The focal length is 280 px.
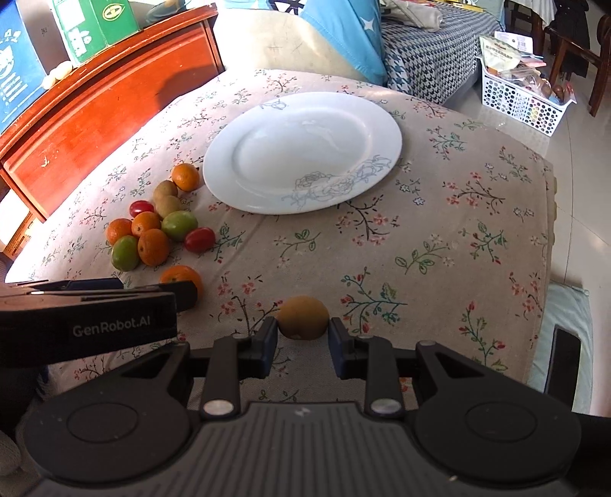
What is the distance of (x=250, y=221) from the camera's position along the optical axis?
0.235 m

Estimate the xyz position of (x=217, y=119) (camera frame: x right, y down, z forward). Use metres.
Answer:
(-0.118, -0.193, 0.353)

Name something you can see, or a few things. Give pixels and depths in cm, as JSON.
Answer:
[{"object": "small brown oval kiwi-like fruit", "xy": [302, 317], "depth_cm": 14.0}, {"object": "floral-cloth counter", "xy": [439, 237], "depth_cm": 19.8}]

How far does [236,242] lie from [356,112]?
0.198 m

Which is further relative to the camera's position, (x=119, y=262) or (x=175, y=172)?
(x=175, y=172)

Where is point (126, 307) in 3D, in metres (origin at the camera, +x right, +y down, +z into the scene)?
(-0.069, 0.020, 0.096)

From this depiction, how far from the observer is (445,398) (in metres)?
0.055

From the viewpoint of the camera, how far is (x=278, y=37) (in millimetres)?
354

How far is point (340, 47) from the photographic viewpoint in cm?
31.0

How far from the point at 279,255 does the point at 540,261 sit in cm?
21.4

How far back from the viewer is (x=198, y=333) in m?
0.184

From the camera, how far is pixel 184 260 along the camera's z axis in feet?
0.727

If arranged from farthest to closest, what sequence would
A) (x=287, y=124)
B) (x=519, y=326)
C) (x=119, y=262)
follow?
(x=287, y=124) > (x=119, y=262) > (x=519, y=326)

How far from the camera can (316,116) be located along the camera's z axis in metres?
0.299

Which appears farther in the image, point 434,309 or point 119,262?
point 119,262

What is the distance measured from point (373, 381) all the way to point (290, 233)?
0.538ft

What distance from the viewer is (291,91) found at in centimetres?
35.4

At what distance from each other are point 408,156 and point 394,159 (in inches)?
1.35
